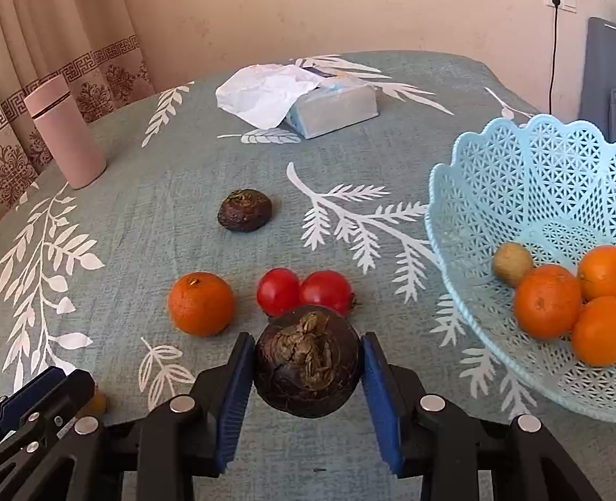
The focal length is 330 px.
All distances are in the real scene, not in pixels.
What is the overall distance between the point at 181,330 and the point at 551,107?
4.987ft

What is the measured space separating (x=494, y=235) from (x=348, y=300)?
111 mm

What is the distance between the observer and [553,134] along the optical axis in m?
0.19

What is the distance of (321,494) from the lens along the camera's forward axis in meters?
0.12

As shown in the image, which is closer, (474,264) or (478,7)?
(474,264)

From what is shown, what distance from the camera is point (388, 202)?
0.798 ft

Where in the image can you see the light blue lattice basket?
(522, 166)

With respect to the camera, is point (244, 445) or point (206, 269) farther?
point (206, 269)

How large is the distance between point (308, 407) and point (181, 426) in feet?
0.15

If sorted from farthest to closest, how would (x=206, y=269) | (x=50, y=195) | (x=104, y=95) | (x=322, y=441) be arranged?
(x=104, y=95) > (x=50, y=195) > (x=206, y=269) > (x=322, y=441)

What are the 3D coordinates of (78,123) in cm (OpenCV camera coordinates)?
(-30.5, -17.2, 33.9)

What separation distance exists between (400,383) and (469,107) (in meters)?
0.36

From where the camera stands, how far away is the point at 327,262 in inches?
8.38

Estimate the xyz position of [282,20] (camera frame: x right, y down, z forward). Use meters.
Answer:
(-0.079, -0.729, 0.855)

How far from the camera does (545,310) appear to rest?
130 millimetres

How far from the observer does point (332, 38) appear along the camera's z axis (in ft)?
2.96

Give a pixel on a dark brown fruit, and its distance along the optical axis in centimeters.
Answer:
(307, 362), 10.2 centimeters

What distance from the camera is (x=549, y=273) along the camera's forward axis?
5.28 inches

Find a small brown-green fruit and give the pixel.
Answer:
(513,263)

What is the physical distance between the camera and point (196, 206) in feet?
0.92

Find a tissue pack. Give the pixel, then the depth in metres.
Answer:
[308, 99], 0.297 metres
